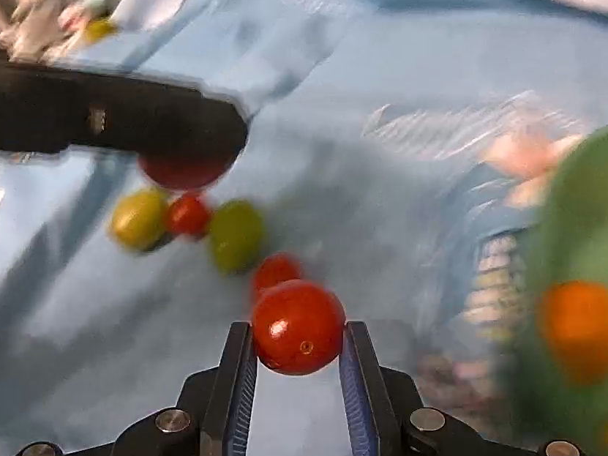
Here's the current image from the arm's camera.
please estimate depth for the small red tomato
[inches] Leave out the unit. 4.4
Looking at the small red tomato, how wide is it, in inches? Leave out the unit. 1.0
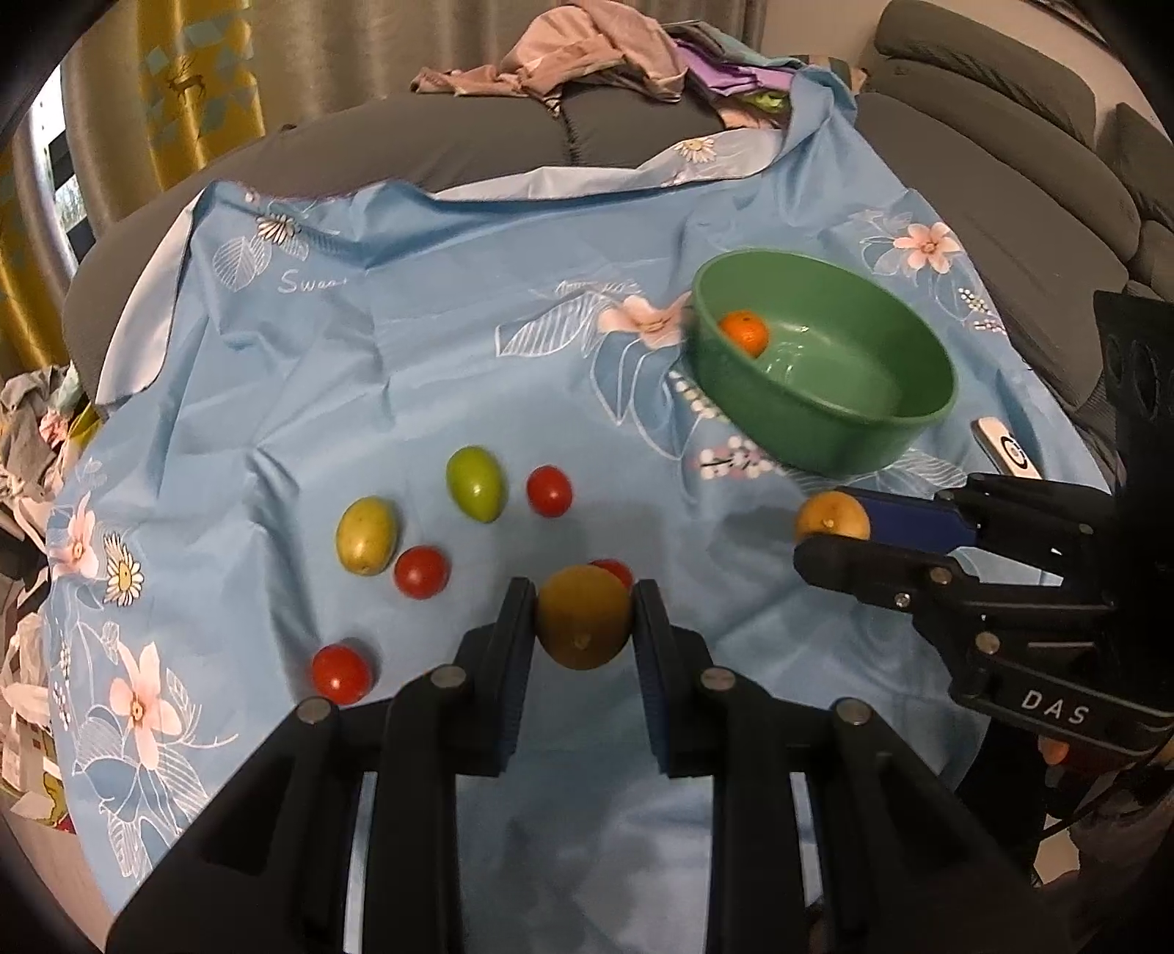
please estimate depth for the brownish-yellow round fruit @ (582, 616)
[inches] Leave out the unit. 4.2
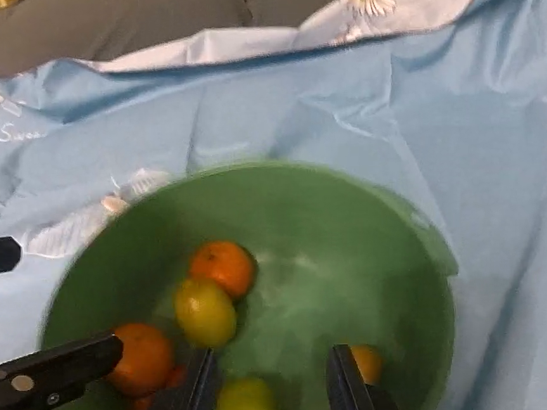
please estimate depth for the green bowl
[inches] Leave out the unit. 7.7
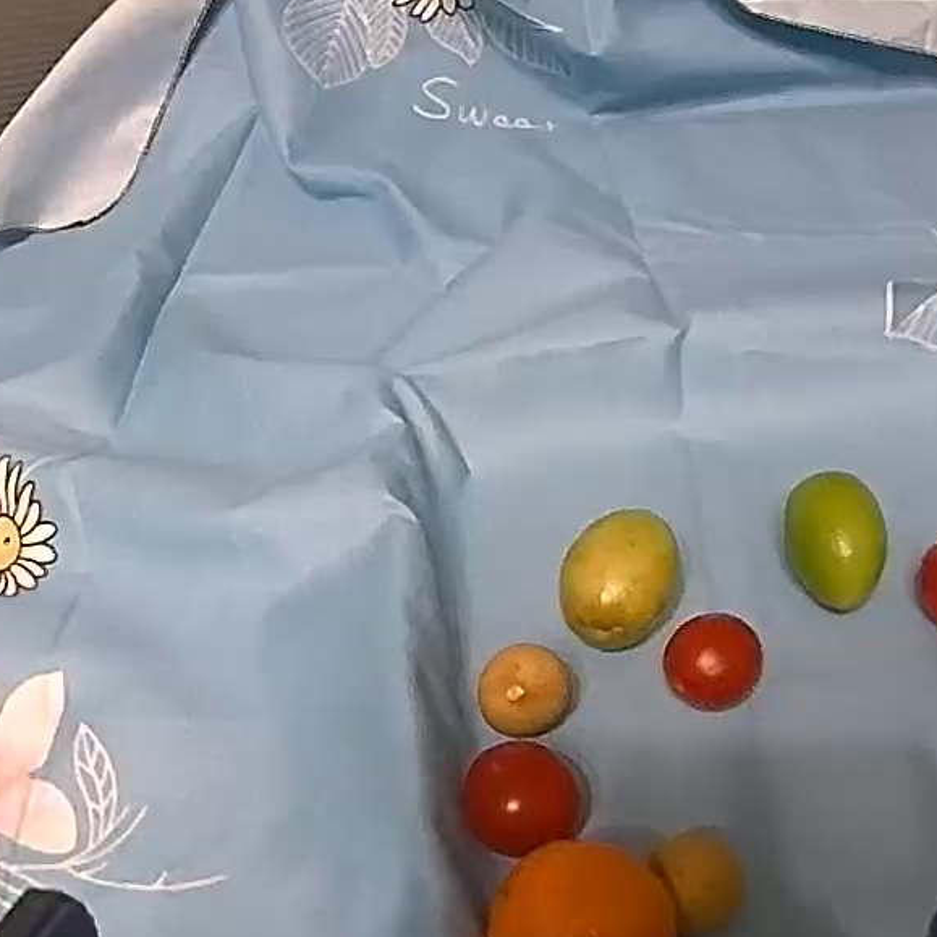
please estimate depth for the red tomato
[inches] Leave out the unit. 10.0
